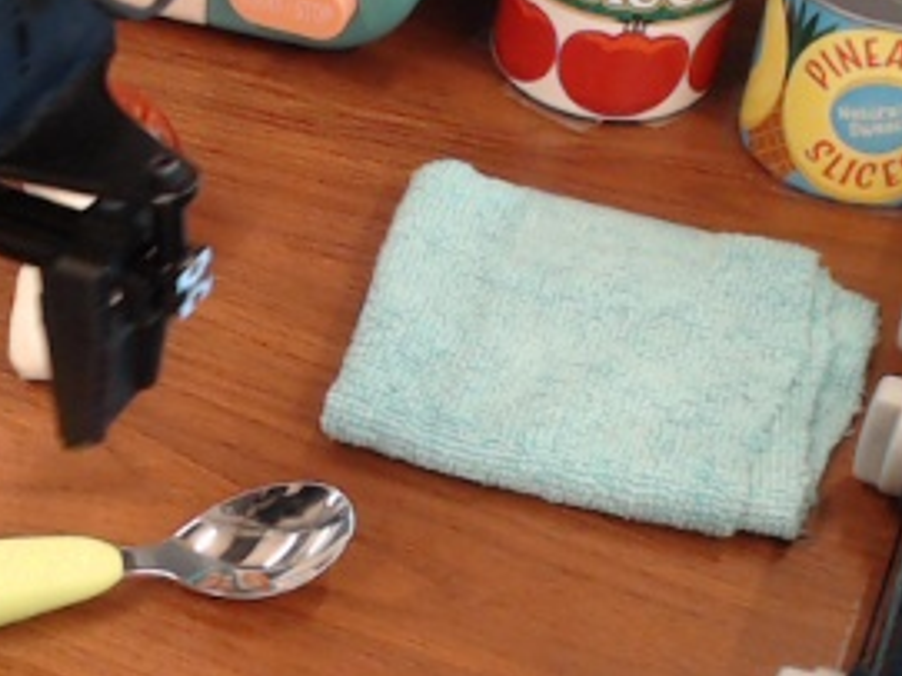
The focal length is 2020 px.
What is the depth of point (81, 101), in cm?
38.0
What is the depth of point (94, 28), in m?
0.386
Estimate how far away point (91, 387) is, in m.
0.389
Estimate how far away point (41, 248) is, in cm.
38.6
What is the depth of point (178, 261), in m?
0.371
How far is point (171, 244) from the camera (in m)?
0.370
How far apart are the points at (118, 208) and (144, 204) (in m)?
0.005
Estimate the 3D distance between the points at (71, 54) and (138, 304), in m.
0.049
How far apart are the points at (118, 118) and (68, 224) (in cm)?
2.2
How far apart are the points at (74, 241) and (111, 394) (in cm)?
3.3
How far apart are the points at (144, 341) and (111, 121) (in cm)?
5.1
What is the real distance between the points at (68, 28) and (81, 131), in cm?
2.1
